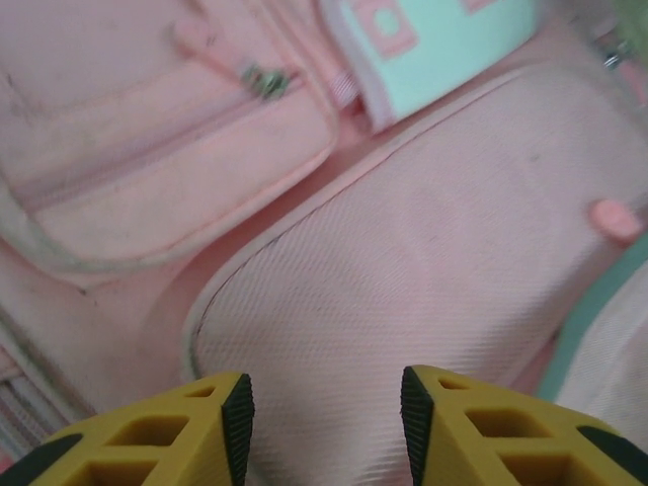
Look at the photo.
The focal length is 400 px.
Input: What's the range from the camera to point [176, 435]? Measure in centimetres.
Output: The depth is 7 cm.
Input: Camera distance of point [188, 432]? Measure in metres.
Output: 0.06 m.
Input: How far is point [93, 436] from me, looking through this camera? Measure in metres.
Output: Around 0.06 m.
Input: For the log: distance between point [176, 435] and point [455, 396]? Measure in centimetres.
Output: Around 5 cm.
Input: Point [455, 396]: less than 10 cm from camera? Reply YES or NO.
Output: YES
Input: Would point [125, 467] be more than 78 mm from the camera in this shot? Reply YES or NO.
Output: NO
